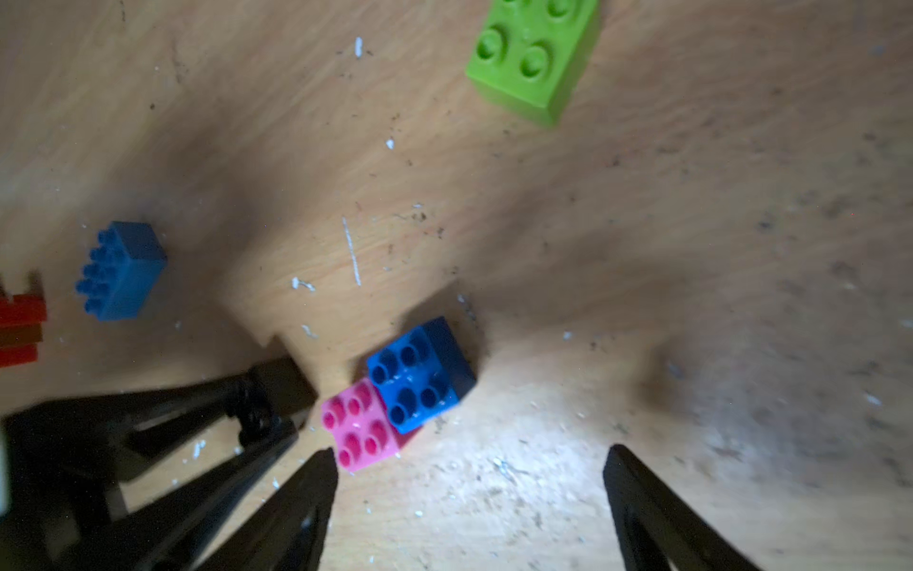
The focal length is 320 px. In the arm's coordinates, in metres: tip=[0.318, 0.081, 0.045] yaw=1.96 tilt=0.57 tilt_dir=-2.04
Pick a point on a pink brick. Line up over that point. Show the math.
Pink brick: at (353, 413)
Going straight down, the gripper lands at: (499, 412)
Gap right in the image: about -0.060 m
Gap up in the image: about -0.004 m
Image right, in the arm's axes = (cos(yaw), sin(yaw)) = (cos(1.96), sin(1.96)) = (-0.379, 0.925)
Image up, in the arm's axes = (-sin(yaw), cos(yaw)) = (-0.925, -0.379)
Move = gap right * image right + gap up * image up = -0.060 * (-0.379, 0.925) + (-0.004) * (-0.925, -0.379) = (0.026, -0.054) m
Target = tip + move = (0.318, 0.081) + (0.026, -0.054) = (0.344, 0.027) m
Length of the move = sqrt(0.026^2 + (-0.054)^2) = 0.060 m
Already lined up (within 0.02 m)? 0.060 >= 0.02, so no
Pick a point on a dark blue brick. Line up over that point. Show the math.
Dark blue brick: at (423, 377)
Going straight down, the gripper lands at: (499, 412)
Gap right in the image: about -0.025 m
Gap up in the image: about 0.016 m
Image right, in the arm's axes = (cos(yaw), sin(yaw)) = (cos(1.96), sin(1.96)) = (-0.379, 0.925)
Image up, in the arm's axes = (-sin(yaw), cos(yaw)) = (-0.925, -0.379)
Move = gap right * image right + gap up * image up = -0.025 * (-0.379, 0.925) + 0.016 * (-0.925, -0.379) = (-0.005, -0.029) m
Target = tip + move = (0.318, 0.081) + (-0.005, -0.029) = (0.313, 0.052) m
Length of the move = sqrt((-0.005)^2 + (-0.029)^2) = 0.029 m
Already lined up (within 0.02 m)? 0.029 >= 0.02, so no
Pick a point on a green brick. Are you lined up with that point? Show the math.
Green brick: at (537, 38)
Going straight down, the gripper lands at: (499, 412)
Gap right in the image: about 0.017 m
Gap up in the image: about 0.120 m
Image right, in the arm's axes = (cos(yaw), sin(yaw)) = (cos(1.96), sin(1.96)) = (-0.379, 0.925)
Image up, in the arm's axes = (-sin(yaw), cos(yaw)) = (-0.925, -0.379)
Move = gap right * image right + gap up * image up = 0.017 * (-0.379, 0.925) + 0.120 * (-0.925, -0.379) = (-0.117, -0.030) m
Target = tip + move = (0.318, 0.081) + (-0.117, -0.030) = (0.201, 0.051) m
Length of the move = sqrt((-0.117)^2 + (-0.030)^2) = 0.121 m
Lined up (within 0.02 m)? 0.121 >= 0.02, so no
